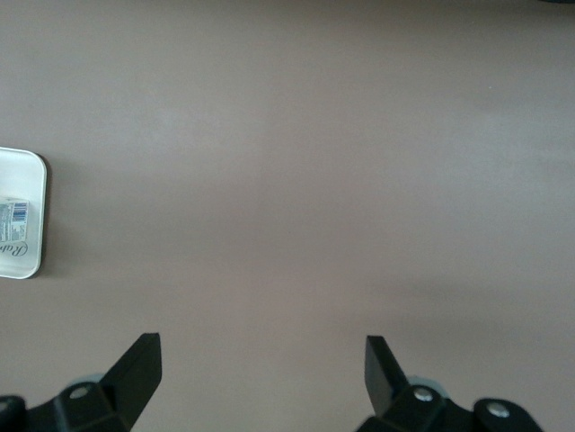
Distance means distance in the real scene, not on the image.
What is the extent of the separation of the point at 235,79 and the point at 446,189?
39.2 cm

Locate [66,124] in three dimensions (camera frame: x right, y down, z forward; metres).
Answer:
(-0.375, -0.155, 0.578)

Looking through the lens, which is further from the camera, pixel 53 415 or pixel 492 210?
pixel 492 210

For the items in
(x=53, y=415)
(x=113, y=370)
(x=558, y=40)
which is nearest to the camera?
(x=53, y=415)

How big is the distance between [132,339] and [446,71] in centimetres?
70.0

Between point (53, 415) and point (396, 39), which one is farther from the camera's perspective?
point (396, 39)

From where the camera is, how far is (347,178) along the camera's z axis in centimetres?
57.7

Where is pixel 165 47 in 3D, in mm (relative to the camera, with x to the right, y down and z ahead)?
(-202, -277, 562)

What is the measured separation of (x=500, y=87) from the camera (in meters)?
0.557

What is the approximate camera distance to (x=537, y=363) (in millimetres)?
601

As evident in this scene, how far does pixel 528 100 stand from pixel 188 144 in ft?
1.840

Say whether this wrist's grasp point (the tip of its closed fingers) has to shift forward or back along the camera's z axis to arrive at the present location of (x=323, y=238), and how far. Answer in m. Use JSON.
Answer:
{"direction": "forward", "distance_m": 0.423}

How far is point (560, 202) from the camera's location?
57.3 cm

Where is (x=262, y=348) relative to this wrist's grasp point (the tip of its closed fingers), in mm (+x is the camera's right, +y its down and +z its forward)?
(-37, 170, 445)

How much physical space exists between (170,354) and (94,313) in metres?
0.151

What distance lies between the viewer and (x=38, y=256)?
592 millimetres

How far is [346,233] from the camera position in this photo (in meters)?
0.586

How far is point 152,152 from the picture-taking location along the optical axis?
0.579m

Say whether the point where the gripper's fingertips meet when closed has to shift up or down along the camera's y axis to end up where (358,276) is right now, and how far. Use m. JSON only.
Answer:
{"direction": "down", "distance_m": 0.041}

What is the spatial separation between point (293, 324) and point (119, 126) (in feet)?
1.460

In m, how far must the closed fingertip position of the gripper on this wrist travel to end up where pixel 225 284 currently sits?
0.450

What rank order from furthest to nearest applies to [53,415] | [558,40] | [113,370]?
[558,40] > [113,370] > [53,415]

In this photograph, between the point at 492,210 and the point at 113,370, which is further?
the point at 492,210

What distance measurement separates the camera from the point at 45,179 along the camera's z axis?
579mm

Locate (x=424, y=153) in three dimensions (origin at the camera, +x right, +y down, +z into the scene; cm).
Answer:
(22.2, -10.5, 57.0)

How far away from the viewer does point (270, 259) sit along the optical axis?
23.34 inches

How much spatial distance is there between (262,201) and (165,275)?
0.213 meters
